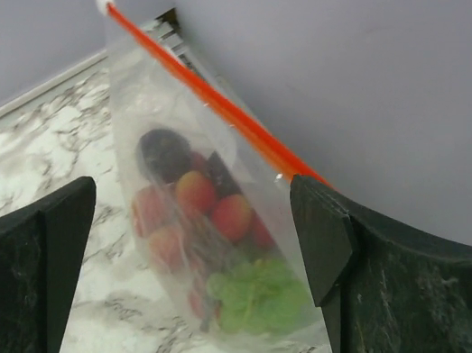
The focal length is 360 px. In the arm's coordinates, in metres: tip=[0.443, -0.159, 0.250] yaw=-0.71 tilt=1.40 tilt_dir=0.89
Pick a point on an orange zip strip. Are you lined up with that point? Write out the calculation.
Orange zip strip: at (216, 101)
Spot straight below the gripper: (222, 254)
Offset right in the picture: about 0.009 m
Offset up in the picture: about 0.055 m
Picture right, in the arm's axes = (cos(yaw), sin(yaw)) = (cos(-0.71), sin(-0.71)) = (0.758, -0.652)
Picture up, in the arm's axes = (-sin(yaw), cos(yaw)) = (0.652, 0.758)
Move = offset right * picture right + offset up * picture up = 0.009 * (0.758, -0.652) + 0.055 * (0.652, 0.758) = (0.043, 0.036) m
Target = tip + move = (0.443, -0.159) + (0.043, 0.036) = (0.486, -0.123) m
Distance to move = sqrt(0.043^2 + 0.036^2) = 0.056 m
Lined up (within 0.02 m)? 0.056 >= 0.02, so no
